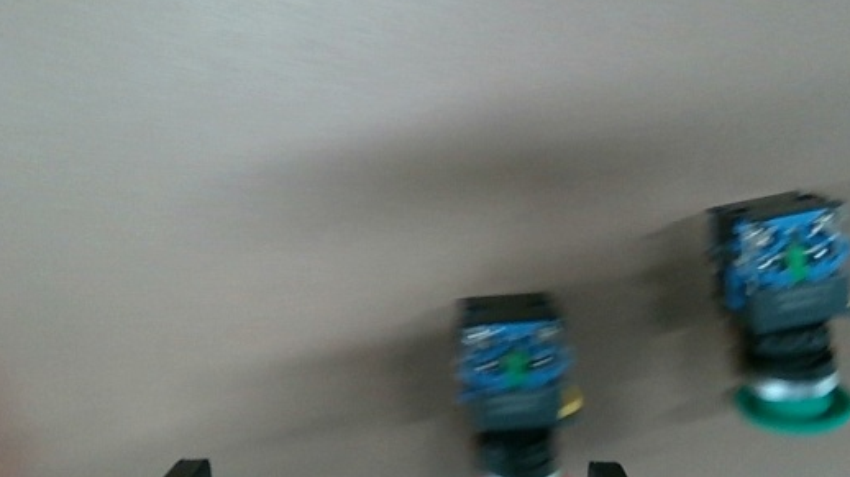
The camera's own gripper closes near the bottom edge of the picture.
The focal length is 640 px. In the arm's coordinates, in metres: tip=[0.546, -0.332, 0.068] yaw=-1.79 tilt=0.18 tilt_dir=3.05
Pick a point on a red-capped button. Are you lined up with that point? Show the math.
Red-capped button: pixel (511, 408)
Going straight down, the gripper lands at: (408, 346)
Error right in the image ≈ 0.034 m
Error up in the image ≈ -0.009 m
Image right, in the arm's axes = (cos(yaw), sin(yaw)) = (cos(-1.79), sin(-1.79)) = (-0.217, -0.976)
Image up, in the arm's axes = (-sin(yaw), cos(yaw)) = (0.976, -0.217)
Move = error right × image right + error up × image up = 0.034 × (-0.217, -0.976) + (-0.009) × (0.976, -0.217) = (-0.016, -0.031) m
New position = tip + move = (0.546, -0.332) + (-0.016, -0.031) = (0.530, -0.363) m
Distance to move = √((-0.016)² + (-0.031)²) = 0.035 m
Lined up (within 0.02 m)? 0.035 ≥ 0.02, so no
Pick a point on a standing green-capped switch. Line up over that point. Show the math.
Standing green-capped switch: pixel (791, 312)
Going straight down, the gripper lands at: (408, 346)
Error right in the image ≈ 0.124 m
Error up in the image ≈ 0.023 m
Image right, in the arm's axes = (cos(yaw), sin(yaw)) = (cos(-1.79), sin(-1.79)) = (-0.217, -0.976)
Image up, in the arm's axes = (-sin(yaw), cos(yaw)) = (0.976, -0.217)
Move = error right × image right + error up × image up = 0.124 × (-0.217, -0.976) + 0.023 × (0.976, -0.217) = (-0.004, -0.126) m
New position = tip + move = (0.546, -0.332) + (-0.004, -0.126) = (0.542, -0.458) m
Distance to move = √((-0.004)² + (-0.126)²) = 0.126 m
Lined up before the move (within 0.02 m)? 0.126 ≥ 0.02, so no
